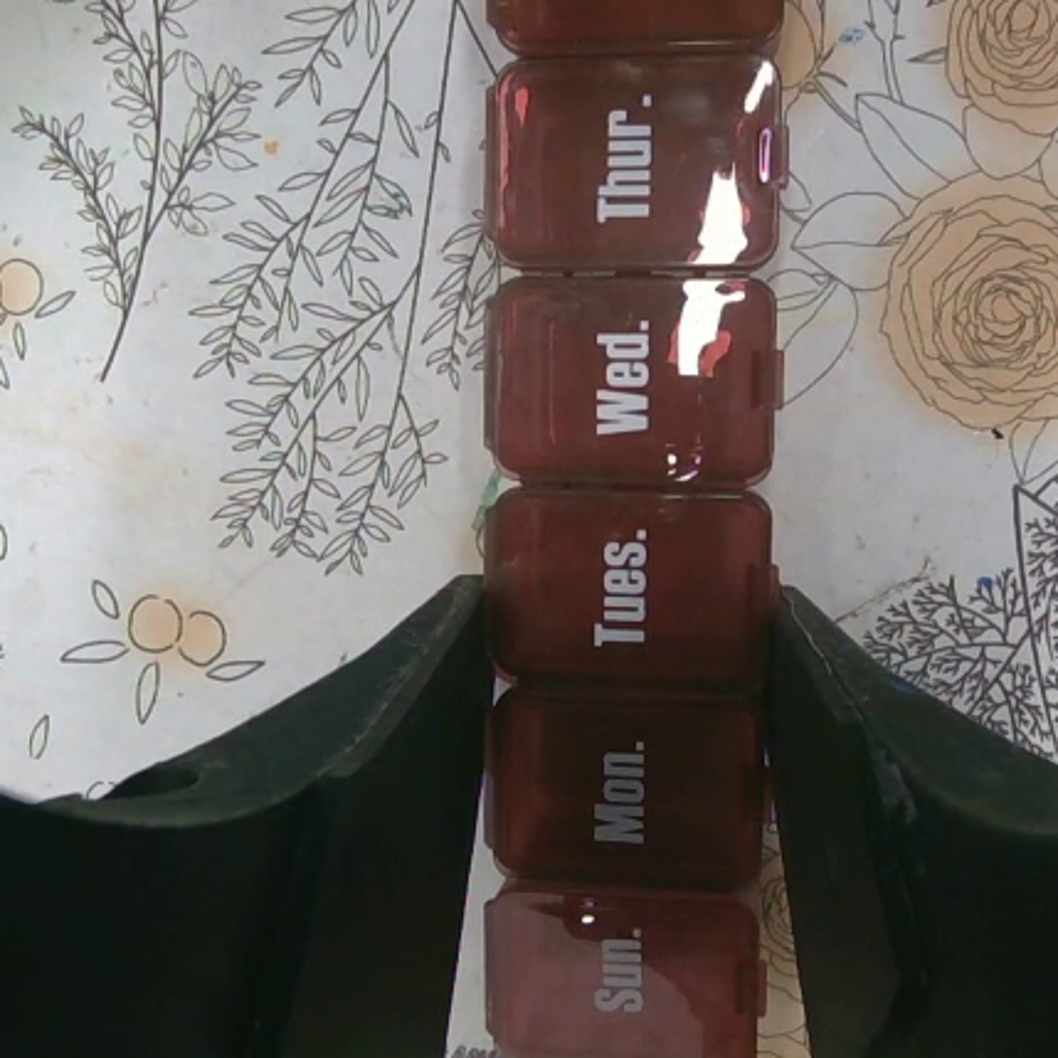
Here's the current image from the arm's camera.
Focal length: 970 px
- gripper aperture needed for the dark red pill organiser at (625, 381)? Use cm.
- approx. 2.7 centimeters
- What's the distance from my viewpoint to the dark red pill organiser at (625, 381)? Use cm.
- approx. 12.9 centimeters
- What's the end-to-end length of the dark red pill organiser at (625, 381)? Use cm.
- approx. 3.9 centimeters
